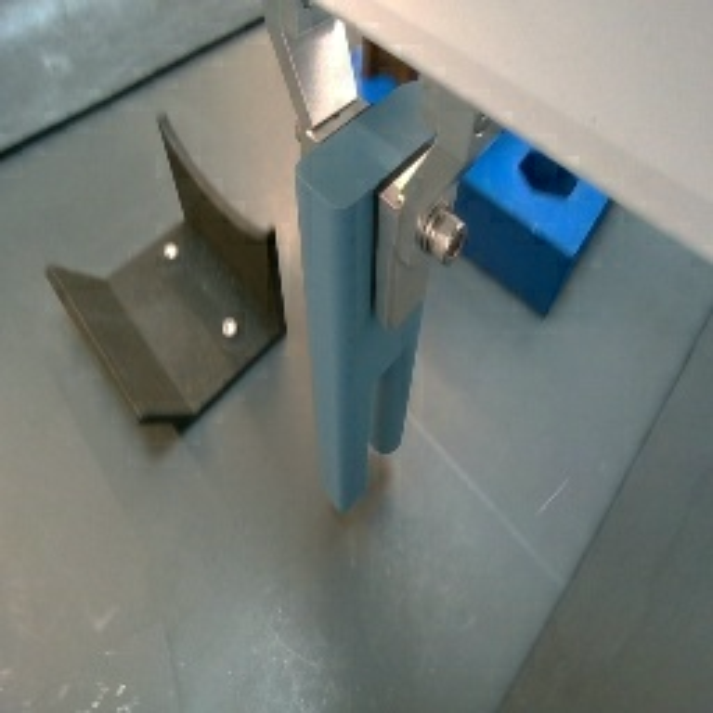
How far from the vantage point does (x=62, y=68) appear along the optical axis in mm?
405

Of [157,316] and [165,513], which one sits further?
[157,316]

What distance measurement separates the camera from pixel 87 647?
22.3 centimetres

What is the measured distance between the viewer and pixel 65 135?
0.41 meters

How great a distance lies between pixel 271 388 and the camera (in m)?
0.29

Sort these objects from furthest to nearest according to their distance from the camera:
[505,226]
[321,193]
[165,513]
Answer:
[505,226] > [165,513] > [321,193]

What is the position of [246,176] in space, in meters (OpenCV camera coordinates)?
(-0.090, -0.119, 0.384)

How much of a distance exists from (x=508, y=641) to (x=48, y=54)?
515 millimetres

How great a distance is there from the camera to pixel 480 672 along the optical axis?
221mm

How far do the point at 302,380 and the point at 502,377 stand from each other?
137 mm

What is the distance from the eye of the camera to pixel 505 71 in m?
0.07

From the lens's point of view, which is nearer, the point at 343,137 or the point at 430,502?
the point at 343,137

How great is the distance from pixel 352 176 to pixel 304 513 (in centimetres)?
17.5

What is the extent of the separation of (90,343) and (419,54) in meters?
0.25

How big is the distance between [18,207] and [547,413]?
434 mm

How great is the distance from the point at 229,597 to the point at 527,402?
0.21 metres

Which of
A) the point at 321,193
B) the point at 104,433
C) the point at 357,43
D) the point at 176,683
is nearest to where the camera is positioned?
the point at 321,193

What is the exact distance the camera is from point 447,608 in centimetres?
23.4

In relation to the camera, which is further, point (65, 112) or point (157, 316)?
point (65, 112)

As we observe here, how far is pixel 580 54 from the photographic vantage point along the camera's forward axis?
2.51 inches

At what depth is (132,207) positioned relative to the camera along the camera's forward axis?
1.193 feet

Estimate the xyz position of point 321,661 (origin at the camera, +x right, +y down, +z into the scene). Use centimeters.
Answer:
(-1.4, 11.8, 22.2)

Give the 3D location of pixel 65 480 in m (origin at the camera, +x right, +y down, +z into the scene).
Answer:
(-0.171, 0.056, 0.261)
